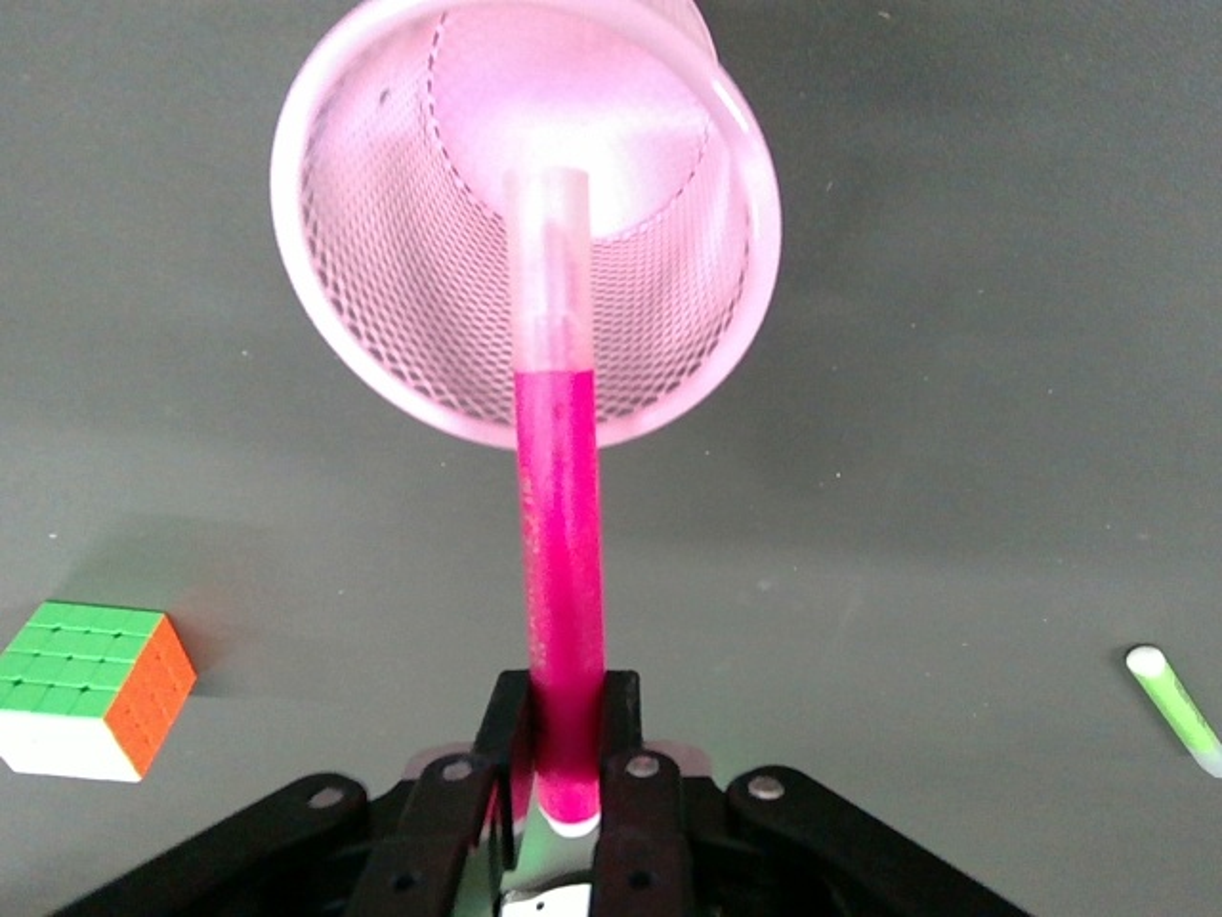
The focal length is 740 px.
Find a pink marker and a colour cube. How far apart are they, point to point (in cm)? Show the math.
Pink marker: pixel (564, 572), depth ≈ 14.3 cm
Colour cube: pixel (92, 686), depth ≈ 33.6 cm
Gap in the image plane ≈ 24.4 cm
Depth gap = 33.6 - 14.3 = 19.3 cm
Distance = √(gap in the image plane² + depth gap²) = √(24.4² + 19.3²) = 31.1 cm
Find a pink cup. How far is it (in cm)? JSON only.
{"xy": [363, 363], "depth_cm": 14.9}
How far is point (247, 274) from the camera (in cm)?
24.4
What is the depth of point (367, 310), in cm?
15.4
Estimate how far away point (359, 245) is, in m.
0.154
